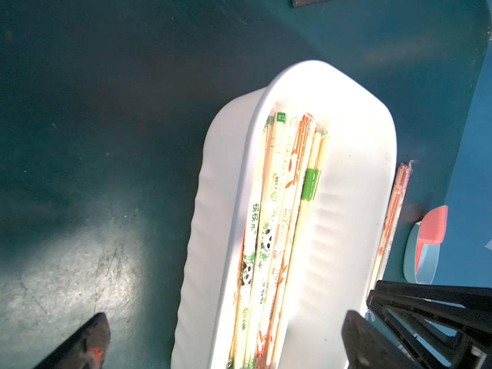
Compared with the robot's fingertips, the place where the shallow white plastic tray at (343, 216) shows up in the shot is higher.
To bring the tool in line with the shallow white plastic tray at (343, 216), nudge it right.
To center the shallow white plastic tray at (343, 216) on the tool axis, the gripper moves 11.2 cm to the right and 4.7 cm down.
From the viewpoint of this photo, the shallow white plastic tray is 22.4 cm away.
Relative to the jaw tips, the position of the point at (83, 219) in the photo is higher.
